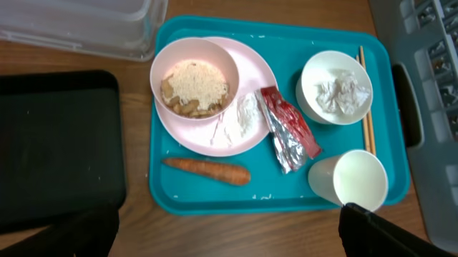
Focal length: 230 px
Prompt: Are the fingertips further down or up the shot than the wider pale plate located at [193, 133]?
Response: The fingertips are further down in the shot.

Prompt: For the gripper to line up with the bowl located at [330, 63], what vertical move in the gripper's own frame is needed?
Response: 0.003 m up in the wrist view.

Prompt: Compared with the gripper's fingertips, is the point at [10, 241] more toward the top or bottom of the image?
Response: The point at [10, 241] is nearer the bottom of the image than the gripper's fingertips.

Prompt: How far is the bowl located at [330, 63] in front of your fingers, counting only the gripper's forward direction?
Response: 0.315 m forward.

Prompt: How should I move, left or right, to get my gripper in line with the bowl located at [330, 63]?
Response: That's right.

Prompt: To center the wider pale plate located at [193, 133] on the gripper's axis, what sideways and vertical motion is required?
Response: Move 0.052 m left and 0.084 m down.

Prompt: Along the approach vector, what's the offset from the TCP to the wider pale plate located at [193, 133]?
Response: Close to 0.234 m.

